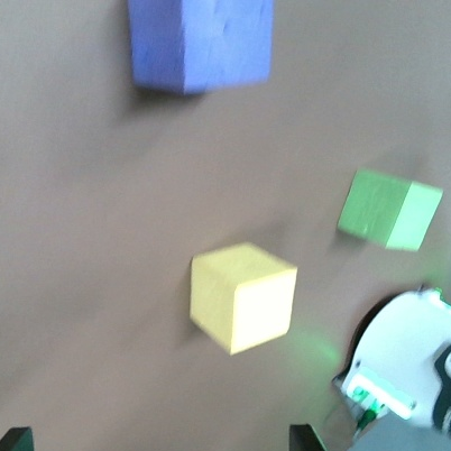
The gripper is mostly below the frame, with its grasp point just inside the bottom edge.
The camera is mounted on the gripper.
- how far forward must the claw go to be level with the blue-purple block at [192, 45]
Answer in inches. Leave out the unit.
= 3.3
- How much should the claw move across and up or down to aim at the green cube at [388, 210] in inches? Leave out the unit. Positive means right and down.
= 7.7, -3.5
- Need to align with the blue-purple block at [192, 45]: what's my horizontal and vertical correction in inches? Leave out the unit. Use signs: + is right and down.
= 0.5, -6.7
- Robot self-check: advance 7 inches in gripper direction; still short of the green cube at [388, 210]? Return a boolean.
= True
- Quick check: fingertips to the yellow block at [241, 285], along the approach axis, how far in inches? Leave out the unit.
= 6.2
